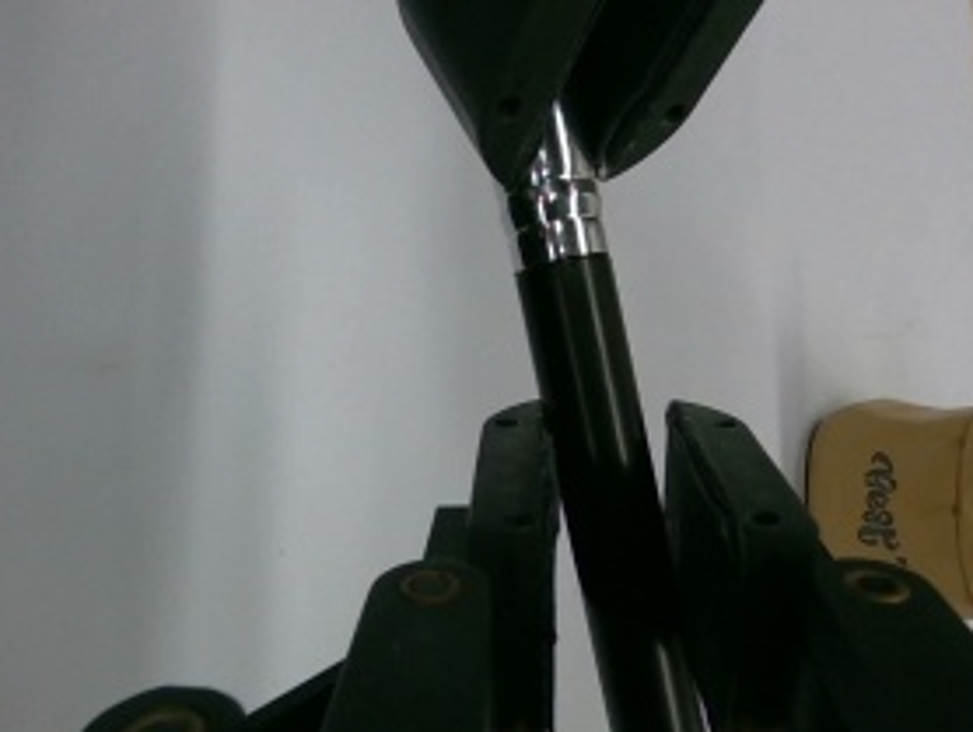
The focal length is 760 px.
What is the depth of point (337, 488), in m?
0.179
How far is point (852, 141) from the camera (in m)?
0.346
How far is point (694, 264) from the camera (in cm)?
26.8
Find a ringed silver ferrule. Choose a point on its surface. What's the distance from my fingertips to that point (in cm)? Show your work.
Where the fingertips would meet: pixel (604, 464), depth: about 11.2 cm
Ringed silver ferrule: pixel (554, 204), depth: about 9.1 cm
Ahead = object depth - fingertip depth = 9.1 - 11.2 = -2.1 cm
Right of the fingertips: about -0.8 cm
Down from the fingertips: about -3.2 cm
Distance = sqrt(ahead^2 + right^2 + down^2) = sqrt((-2.1)^2 + (-0.8)^2 + (-3.2)^2) = 3.9 cm
